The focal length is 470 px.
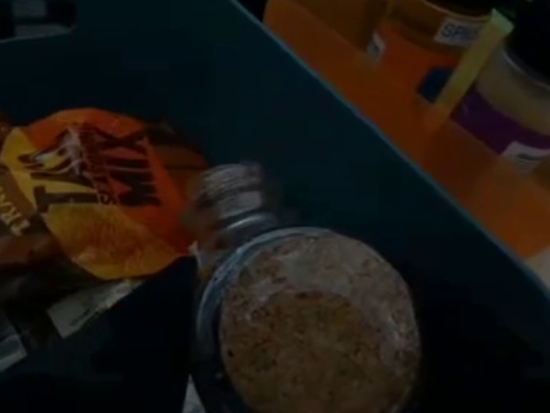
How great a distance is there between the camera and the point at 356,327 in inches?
2.90

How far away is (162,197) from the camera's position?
168 millimetres

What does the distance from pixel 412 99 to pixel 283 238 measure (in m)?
0.16

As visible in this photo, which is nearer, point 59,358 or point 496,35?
point 59,358

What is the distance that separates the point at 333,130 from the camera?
0.506ft

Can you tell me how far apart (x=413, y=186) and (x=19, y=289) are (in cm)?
11.7

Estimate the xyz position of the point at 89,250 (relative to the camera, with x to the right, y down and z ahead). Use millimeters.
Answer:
(-57, 13, 142)

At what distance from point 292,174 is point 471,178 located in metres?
0.10

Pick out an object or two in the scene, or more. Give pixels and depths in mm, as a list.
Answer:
- orange foil packet (86, 193): 148 mm
- spice jar (315, 332): 73 mm
- dark blue bin (356, 207): 154 mm

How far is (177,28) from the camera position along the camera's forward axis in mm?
193

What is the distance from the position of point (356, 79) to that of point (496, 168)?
0.08m

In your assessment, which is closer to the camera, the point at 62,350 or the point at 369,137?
the point at 62,350

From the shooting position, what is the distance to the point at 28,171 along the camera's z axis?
0.467 feet

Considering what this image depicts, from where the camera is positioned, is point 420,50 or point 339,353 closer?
point 339,353

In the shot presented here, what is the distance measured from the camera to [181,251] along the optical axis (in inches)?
6.52

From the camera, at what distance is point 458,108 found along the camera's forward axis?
22.8cm

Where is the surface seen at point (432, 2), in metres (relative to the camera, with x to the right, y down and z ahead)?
(0.075, -0.097, 0.227)

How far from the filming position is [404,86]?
0.22 meters
